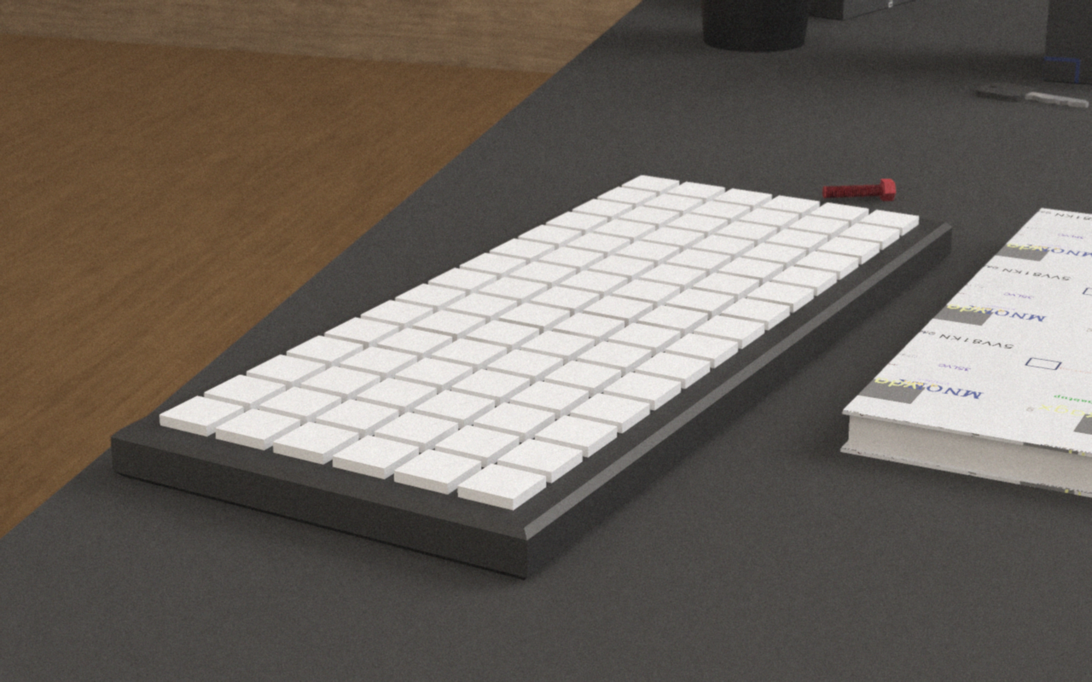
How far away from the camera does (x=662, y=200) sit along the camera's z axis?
75.6 cm

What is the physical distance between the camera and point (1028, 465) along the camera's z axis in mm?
556

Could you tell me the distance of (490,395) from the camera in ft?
1.878

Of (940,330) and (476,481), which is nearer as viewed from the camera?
(476,481)

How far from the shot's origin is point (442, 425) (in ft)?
1.808

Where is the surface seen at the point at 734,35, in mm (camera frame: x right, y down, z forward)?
(99, -160, 1081)

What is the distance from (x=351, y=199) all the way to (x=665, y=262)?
9.222ft

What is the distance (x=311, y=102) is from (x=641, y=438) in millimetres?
3648

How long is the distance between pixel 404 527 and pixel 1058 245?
306 millimetres

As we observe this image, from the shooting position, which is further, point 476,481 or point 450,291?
point 450,291

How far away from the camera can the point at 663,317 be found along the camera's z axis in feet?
2.079

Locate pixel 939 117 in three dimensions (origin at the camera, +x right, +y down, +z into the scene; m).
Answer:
(0.180, -0.102, 0.948)

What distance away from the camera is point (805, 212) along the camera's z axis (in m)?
0.744

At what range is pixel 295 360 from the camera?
598 mm

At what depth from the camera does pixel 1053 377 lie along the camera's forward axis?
23.54 inches

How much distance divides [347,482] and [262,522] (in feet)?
0.091

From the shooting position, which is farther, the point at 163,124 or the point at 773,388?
the point at 163,124
